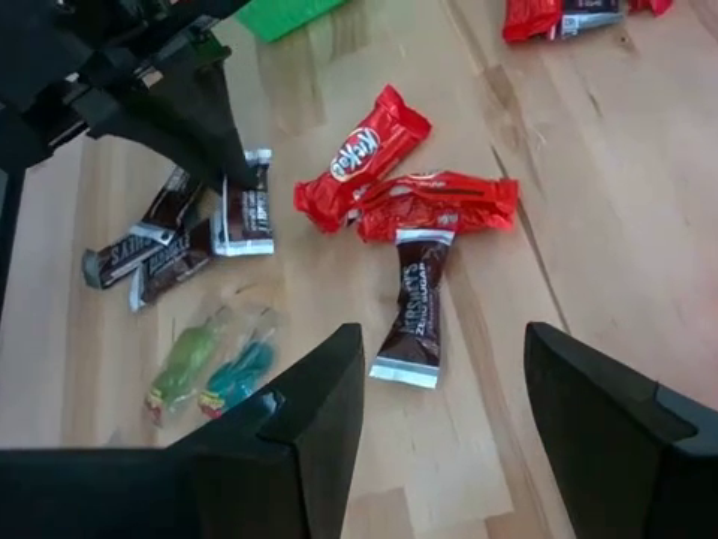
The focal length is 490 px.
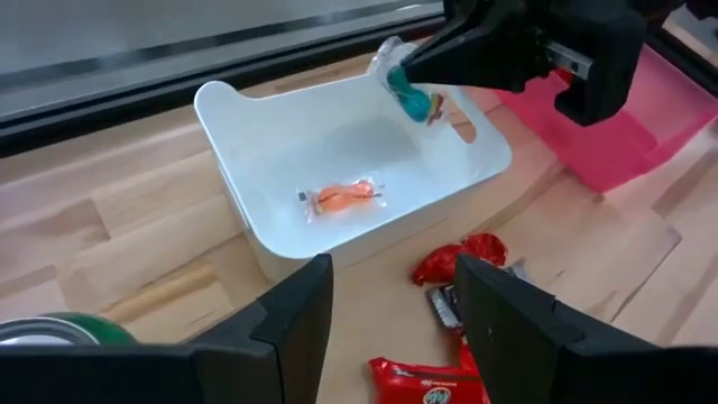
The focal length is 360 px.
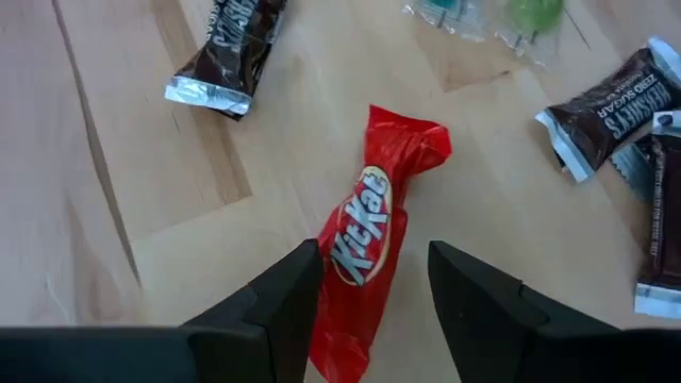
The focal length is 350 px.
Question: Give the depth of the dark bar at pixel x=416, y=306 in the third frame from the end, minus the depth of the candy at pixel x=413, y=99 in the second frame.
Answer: -41 millimeters

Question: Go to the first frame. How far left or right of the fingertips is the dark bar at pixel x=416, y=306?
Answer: 7 millimeters left

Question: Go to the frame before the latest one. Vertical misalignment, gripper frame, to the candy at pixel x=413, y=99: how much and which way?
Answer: 37 millimeters up

